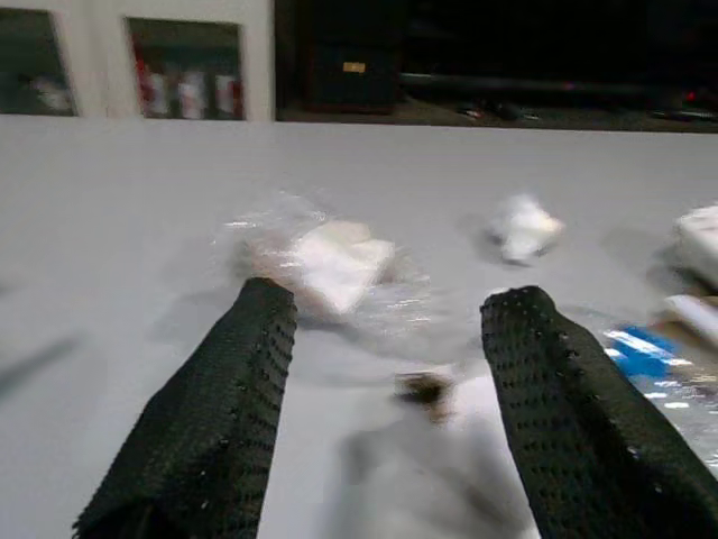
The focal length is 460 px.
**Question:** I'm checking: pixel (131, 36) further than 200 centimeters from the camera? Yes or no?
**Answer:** no

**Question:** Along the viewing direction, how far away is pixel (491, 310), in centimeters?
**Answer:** approximately 10 centimeters

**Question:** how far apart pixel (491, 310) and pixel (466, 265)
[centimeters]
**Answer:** approximately 22 centimeters

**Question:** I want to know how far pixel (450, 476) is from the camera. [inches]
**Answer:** approximately 7 inches

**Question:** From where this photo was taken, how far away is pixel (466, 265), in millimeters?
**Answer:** approximately 318 millimeters

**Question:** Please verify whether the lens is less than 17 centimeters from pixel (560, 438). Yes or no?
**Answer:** yes

